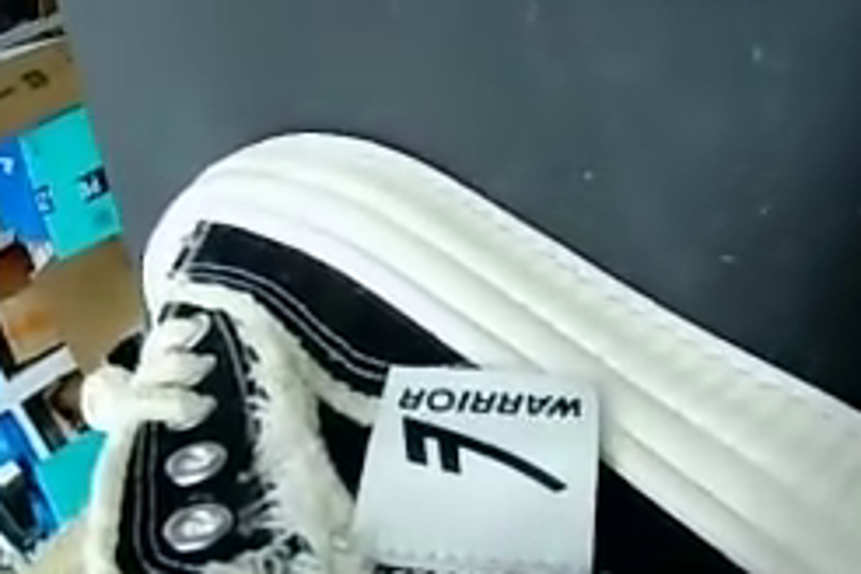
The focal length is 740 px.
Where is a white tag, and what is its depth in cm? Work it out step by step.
Position in the image: (467, 470)
Edges: (366, 465), (596, 483)
Span in the image = √((596 - 366)² + (483 - 465)²) = 231 px
Real span ≈ 3.5 cm
Depth = focal length · real span / span in the image = 740 · 3.5 / 231 = 11.2 cm
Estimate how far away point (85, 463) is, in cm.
50.3
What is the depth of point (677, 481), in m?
0.105
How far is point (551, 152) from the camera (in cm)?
13.5
